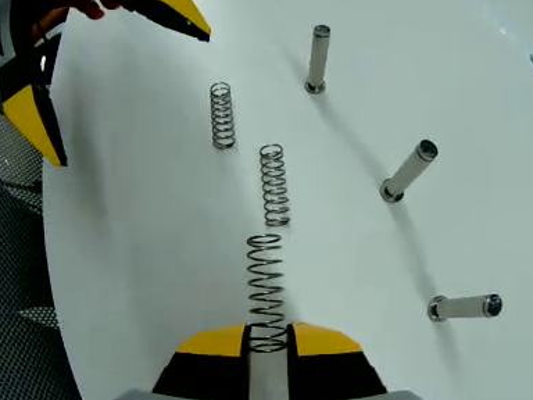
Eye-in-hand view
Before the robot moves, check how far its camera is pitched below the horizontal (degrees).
70°.
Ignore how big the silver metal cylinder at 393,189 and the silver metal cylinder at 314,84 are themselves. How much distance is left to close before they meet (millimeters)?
86 mm.
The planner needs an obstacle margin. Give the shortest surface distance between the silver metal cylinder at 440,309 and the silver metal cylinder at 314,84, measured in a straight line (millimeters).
166 mm.
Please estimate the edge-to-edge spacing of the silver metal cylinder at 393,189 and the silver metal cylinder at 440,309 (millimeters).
67 mm.
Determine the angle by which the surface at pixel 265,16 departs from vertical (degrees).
90°.
